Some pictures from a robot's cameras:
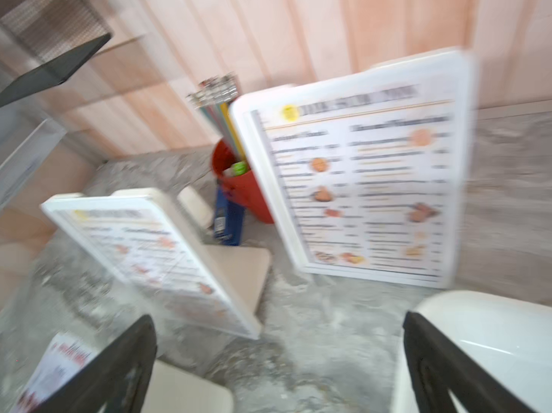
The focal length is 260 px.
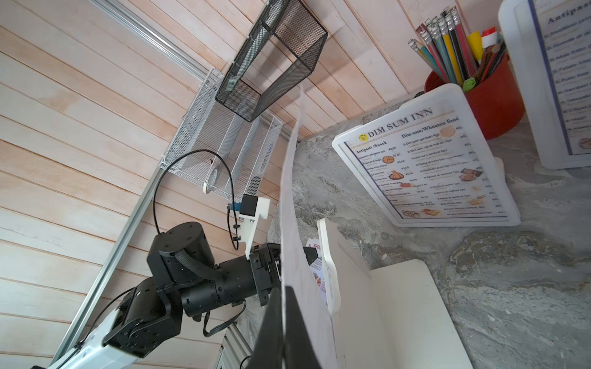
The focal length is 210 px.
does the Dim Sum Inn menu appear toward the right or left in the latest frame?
Right
